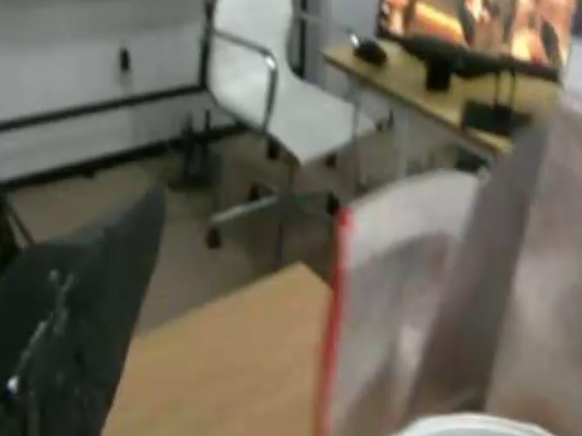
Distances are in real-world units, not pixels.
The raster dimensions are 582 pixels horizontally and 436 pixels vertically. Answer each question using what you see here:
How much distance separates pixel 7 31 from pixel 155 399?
233.9cm

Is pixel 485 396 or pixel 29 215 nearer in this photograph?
pixel 485 396

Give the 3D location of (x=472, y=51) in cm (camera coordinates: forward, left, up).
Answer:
(126.4, -40.4, 27.9)

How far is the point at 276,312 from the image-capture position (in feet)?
2.459

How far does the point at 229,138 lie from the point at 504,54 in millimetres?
2279

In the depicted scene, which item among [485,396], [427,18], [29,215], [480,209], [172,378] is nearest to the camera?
[480,209]

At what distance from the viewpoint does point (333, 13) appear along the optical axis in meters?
3.294

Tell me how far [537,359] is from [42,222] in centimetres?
250.6

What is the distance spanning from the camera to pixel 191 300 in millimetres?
2245

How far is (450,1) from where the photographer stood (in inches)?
49.80

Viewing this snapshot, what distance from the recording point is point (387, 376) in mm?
372

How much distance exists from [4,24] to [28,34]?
100 mm

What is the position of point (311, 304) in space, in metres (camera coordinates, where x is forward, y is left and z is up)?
(0.765, -0.029, -0.084)

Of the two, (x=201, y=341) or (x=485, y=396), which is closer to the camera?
(x=485, y=396)

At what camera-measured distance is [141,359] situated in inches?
26.56

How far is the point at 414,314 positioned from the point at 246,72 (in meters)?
1.939

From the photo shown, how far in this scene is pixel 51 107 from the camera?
278.1 cm

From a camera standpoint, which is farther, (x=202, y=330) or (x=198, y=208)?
(x=198, y=208)

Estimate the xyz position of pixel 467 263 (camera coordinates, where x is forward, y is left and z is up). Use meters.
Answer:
(0.374, -0.116, -0.022)

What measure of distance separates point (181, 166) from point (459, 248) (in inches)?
110.98

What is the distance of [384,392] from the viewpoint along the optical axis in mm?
374

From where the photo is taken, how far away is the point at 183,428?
0.601 m

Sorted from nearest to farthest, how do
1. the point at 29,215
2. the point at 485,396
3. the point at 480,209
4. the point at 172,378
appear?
the point at 480,209
the point at 485,396
the point at 172,378
the point at 29,215
